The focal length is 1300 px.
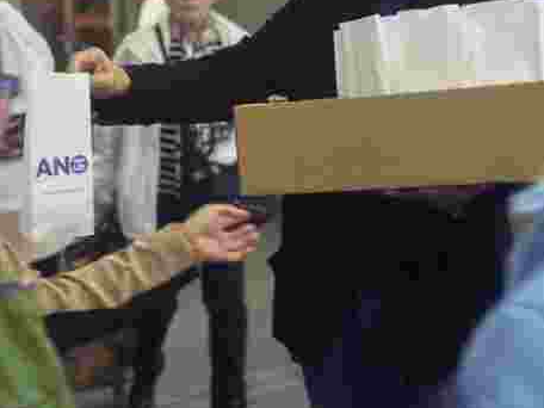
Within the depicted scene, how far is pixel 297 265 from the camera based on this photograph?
2.96m

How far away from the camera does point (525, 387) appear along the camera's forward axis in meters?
1.48

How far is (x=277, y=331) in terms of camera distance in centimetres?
302

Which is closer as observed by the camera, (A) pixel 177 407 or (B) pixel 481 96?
(B) pixel 481 96

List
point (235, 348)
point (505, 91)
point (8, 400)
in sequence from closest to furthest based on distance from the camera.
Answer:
point (8, 400)
point (505, 91)
point (235, 348)

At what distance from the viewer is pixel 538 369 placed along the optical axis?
1.48 metres

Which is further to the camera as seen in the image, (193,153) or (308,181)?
(193,153)

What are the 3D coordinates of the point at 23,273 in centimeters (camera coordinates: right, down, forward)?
(-41, 12, 217)

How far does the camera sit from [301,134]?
107 inches

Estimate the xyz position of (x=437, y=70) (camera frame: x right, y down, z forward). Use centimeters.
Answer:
(34, -27, 266)

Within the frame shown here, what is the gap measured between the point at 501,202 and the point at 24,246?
40.9 inches

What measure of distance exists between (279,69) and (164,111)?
0.31 metres

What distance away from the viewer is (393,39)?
8.82 feet

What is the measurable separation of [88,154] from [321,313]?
63 centimetres

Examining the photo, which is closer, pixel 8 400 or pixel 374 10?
pixel 8 400

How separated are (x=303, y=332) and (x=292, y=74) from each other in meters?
0.63

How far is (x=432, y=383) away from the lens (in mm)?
2825

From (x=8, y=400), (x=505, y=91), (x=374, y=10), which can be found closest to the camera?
(x=8, y=400)

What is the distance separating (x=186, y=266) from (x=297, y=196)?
696mm

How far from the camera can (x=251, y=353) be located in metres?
6.78

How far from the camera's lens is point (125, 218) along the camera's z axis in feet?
18.4

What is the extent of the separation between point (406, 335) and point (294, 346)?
279 mm

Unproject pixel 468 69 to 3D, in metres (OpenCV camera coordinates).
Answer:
(0.40, -0.27, 2.63)
